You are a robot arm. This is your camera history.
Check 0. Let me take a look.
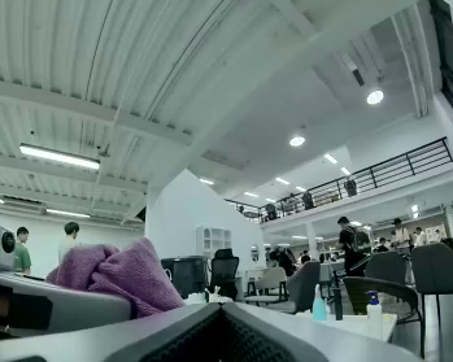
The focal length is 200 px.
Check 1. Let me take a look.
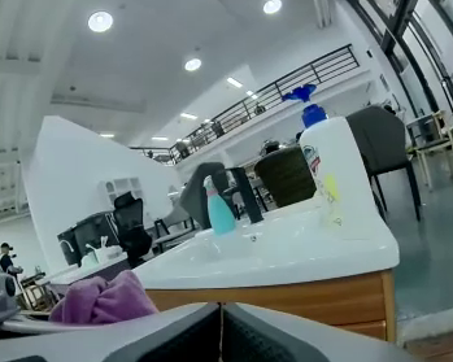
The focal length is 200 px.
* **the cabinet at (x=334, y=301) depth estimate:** 0.19 m
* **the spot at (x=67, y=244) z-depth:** 2.34 m
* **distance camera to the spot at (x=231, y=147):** 6.49 m
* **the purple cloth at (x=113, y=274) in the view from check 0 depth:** 0.12 m
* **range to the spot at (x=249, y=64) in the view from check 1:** 5.92 m
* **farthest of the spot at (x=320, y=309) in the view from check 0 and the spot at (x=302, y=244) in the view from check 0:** the spot at (x=302, y=244) in the view from check 0
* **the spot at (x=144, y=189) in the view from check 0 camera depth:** 3.99 m
